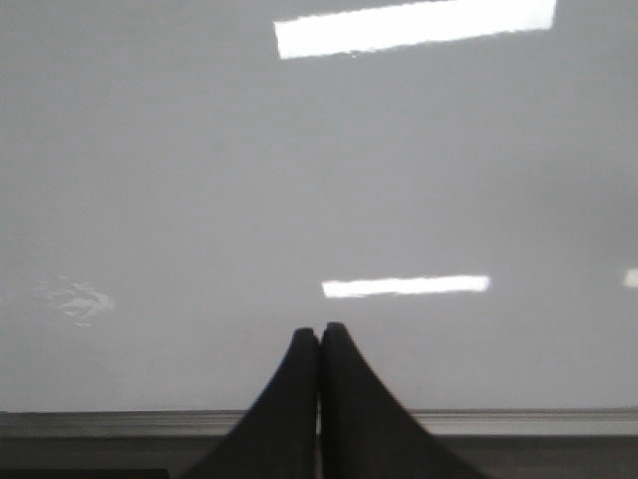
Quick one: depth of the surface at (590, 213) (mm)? Approximately 355 mm.
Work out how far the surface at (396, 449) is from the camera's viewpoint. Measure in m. It's roughly 0.068 m from the lens.
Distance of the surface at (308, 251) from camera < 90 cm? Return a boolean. true
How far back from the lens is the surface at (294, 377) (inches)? It's about 3.5 in away.
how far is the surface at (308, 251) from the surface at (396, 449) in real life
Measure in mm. It comes to 304 mm.
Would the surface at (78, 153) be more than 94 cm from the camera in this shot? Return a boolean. false
